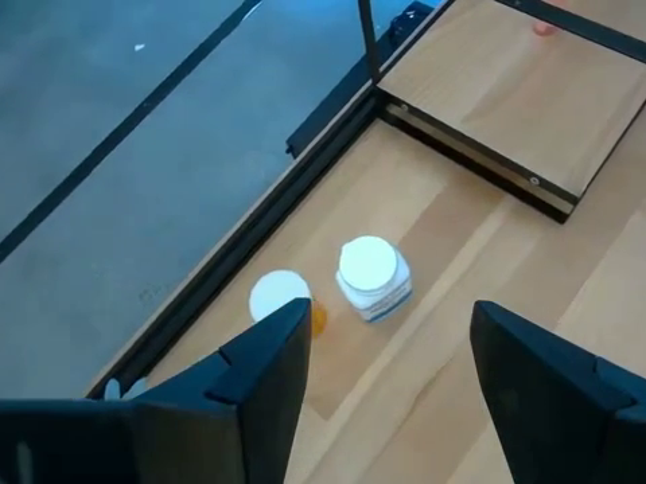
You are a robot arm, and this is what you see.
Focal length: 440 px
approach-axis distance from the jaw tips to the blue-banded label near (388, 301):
194mm.
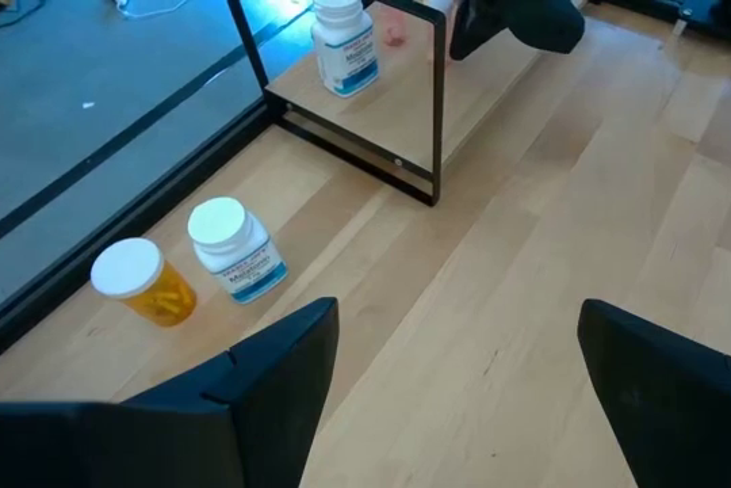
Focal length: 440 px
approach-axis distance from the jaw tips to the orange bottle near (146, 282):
171mm.
